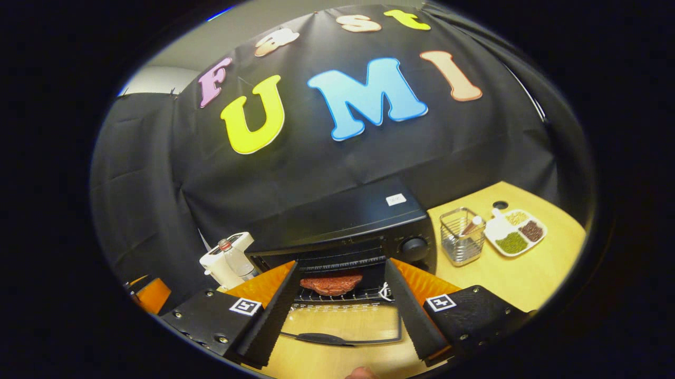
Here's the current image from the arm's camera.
Estimate the camera's range to the spot at (308, 187). Use cm. Number only.
56.6
Distance of the spot at (273, 82) from the lens? Use cm. Number only.
47.3
Depth order question: does the spot at (214, 126) come after the spot at (431, 157) going away from the camera? Write 1 for yes and 0 for no.
1
Estimate the camera's range to the spot at (276, 97). Use cm. Number only.
48.9
From the camera, how far is the spot at (230, 173)? Use cm. Number only.
59.9
Range to the spot at (289, 241)? Use cm. Number only.
26.1
